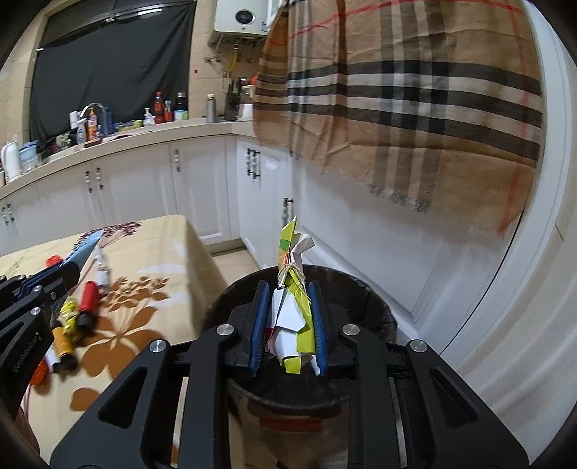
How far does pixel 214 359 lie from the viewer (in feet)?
0.197

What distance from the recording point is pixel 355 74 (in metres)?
0.279

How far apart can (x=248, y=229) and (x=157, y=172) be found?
22.50 inches

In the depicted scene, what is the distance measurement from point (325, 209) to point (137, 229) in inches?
16.66

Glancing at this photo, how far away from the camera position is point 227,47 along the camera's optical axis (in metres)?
1.153

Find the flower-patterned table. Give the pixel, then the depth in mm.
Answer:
(152, 253), 297 mm

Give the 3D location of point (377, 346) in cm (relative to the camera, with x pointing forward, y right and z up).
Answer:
(6.6, 3.1, -3.9)

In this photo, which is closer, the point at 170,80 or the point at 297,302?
the point at 297,302

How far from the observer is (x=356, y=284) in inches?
14.55

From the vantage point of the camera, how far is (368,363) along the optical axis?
0.058m

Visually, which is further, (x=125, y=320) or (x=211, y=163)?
(x=211, y=163)

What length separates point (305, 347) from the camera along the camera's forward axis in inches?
3.32

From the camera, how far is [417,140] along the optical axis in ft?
0.772

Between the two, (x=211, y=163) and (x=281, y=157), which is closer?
(x=281, y=157)

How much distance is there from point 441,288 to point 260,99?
1.890 feet

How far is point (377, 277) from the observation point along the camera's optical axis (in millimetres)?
419

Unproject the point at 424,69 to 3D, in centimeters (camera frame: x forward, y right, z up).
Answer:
(18.3, 17.0, 20.5)

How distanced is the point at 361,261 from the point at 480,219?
281mm

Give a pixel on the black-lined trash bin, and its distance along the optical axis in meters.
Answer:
(368, 292), 0.348 meters
